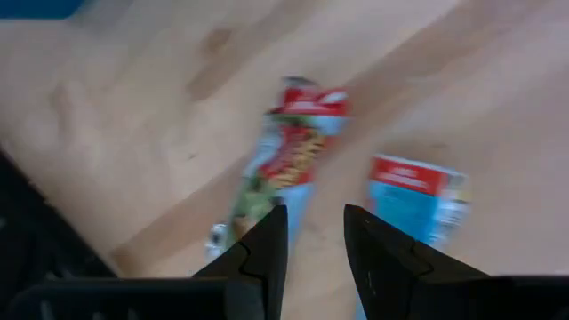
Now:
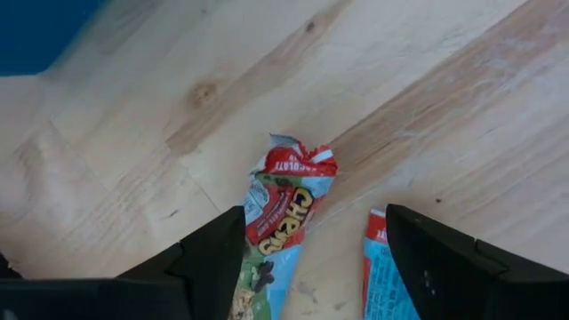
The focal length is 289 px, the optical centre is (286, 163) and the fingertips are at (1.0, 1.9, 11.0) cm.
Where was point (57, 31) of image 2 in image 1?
out of view
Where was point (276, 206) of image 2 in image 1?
[289, 145]
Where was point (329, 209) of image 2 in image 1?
[340, 147]
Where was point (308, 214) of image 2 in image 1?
[320, 151]
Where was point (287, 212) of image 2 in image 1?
[300, 149]
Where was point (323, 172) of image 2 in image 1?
[334, 113]
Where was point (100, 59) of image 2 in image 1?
[121, 6]
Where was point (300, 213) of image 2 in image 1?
[313, 150]
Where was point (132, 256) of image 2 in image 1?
[155, 196]
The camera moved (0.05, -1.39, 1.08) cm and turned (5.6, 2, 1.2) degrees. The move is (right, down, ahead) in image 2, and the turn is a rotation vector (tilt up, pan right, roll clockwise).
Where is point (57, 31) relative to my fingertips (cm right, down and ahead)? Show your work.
Match in image 1: out of view, so can't triangulate
Depth by eye ≈ 13.0 cm
Right of the camera ≈ -10.5 cm
Down from the camera ≈ -6.0 cm
From the fingertips = (right, down, depth) - fingertips = (-10.5, -6.0, 13.0) - (1.0, 1.9, 11.0) = (-11.5, -7.9, 2.0) cm
Between the fingers? no
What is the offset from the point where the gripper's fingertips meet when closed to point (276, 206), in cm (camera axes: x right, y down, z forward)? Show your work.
Match in image 1: (289, 145)
Lens distortion: small
Without the rotation = (289, 145) rotated by (-5.6, -2, -1.2) degrees = (279, 173)
Disparity in y = 173 - 206 = -33 px
Pixels from centre = 173 - 163 = 10 px
Depth = (focal length · move down - pixels from centre · move ahead) / disparity = (289 · (-1.39) - 10 · 1.08) / (-33) = (-401.71 - 10.8) / (-33) = -412.51 / (-33) = 12.5 cm
Right of the camera = (x - centre x) · depth / focal length = (276 - 286) · 12.5 / 289 = -0.4 cm
Down from the camera = (y - centre y) · depth / focal length = (206 - 163) · 12.5 / 289 = 1.9 cm
From the fingertips = (right, down, depth) - fingertips = (-0.4, 1.9, 12.5) - (1.0, 1.9, 11.0) = (-1.4, 0.0, 1.5) cm
Between the fingers? maybe
